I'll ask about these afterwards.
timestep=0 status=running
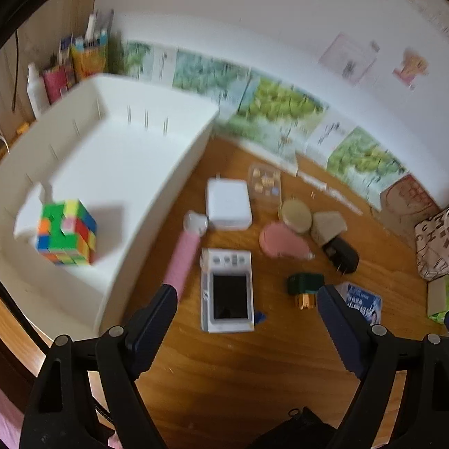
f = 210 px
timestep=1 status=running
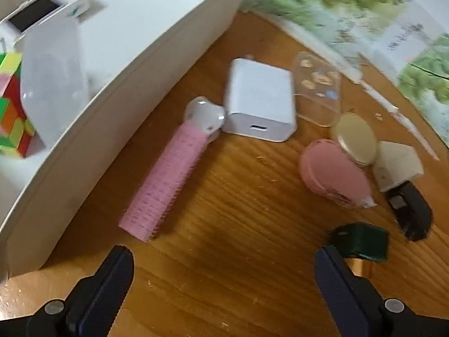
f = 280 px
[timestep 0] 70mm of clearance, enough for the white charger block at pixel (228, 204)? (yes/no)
yes
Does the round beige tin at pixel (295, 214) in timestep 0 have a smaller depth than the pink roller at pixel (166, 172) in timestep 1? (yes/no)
no
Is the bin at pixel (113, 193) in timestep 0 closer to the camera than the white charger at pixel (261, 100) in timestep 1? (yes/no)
no
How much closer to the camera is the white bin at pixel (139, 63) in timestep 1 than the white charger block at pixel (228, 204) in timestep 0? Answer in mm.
129mm
